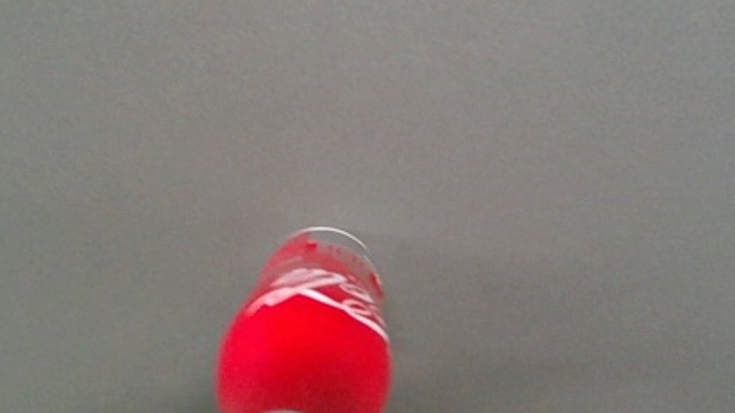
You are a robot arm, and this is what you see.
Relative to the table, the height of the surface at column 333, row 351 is 14 cm.
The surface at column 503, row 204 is 0 cm above the table.
